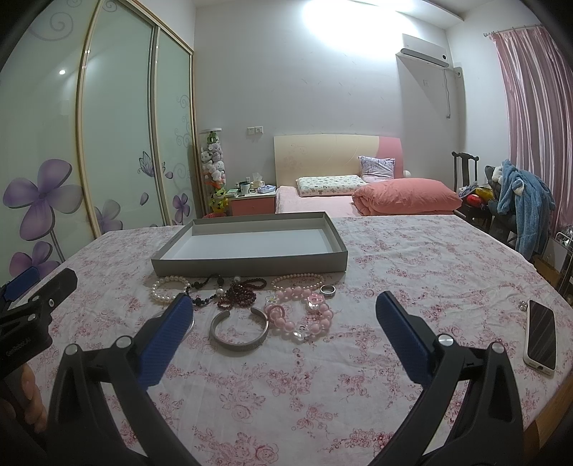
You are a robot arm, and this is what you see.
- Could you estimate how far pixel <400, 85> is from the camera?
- Roughly 195.8 cm.
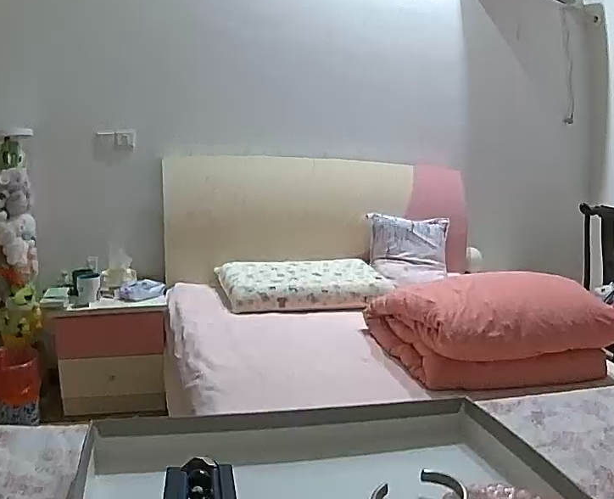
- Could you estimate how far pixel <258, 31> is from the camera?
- Roughly 228.8 cm.
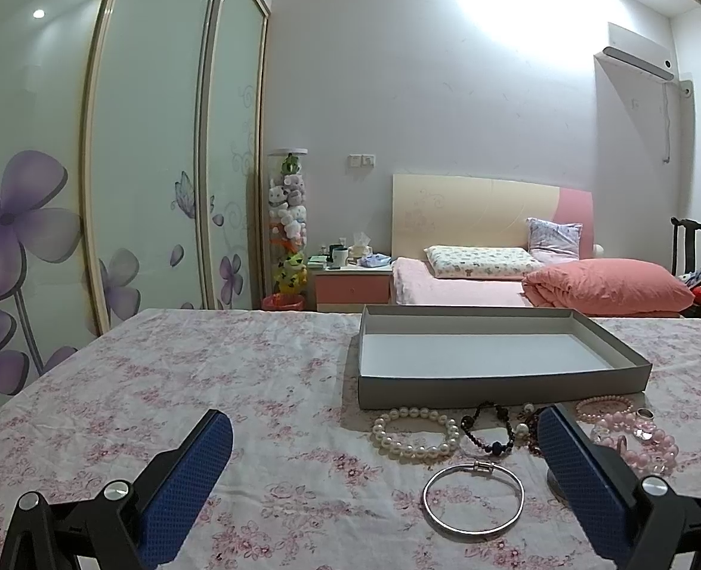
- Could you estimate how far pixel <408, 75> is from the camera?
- Roughly 217.2 cm.
